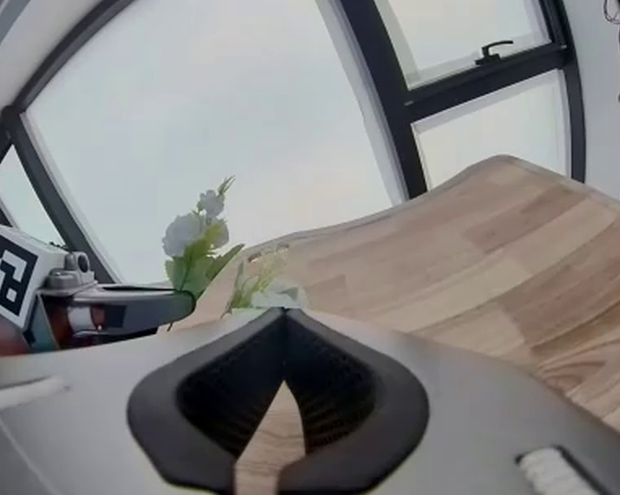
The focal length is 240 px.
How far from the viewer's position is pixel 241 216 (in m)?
0.986

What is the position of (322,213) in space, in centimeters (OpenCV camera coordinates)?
(5.0, -13.6, 98.5)

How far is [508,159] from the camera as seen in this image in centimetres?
51.1

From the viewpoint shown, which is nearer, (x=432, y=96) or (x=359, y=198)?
(x=432, y=96)

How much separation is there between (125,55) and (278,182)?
2.644 ft

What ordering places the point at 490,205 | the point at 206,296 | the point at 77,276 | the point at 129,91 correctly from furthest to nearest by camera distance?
1. the point at 129,91
2. the point at 206,296
3. the point at 490,205
4. the point at 77,276

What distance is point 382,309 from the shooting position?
14.59 inches

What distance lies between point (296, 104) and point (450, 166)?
25.46 inches

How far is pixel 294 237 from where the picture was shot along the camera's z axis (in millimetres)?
641

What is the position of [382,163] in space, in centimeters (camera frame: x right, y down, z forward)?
(27.9, -30.9, 87.3)

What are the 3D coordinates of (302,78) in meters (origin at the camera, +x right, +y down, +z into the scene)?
(-0.016, -0.564, 0.696)

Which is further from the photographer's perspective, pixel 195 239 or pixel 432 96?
pixel 432 96

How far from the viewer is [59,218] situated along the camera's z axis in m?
0.911

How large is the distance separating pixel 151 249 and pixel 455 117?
146.0cm

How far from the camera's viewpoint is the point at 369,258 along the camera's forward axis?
0.472 m

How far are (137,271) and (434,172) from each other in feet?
4.991

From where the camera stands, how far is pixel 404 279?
1.300 feet

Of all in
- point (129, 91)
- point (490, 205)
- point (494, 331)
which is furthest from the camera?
point (129, 91)

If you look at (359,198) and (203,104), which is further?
(359,198)

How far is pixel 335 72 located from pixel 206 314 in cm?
81.8

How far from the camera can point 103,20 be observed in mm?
477

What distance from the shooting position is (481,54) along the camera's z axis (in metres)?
0.634

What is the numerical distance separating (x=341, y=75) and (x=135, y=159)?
89.9 centimetres
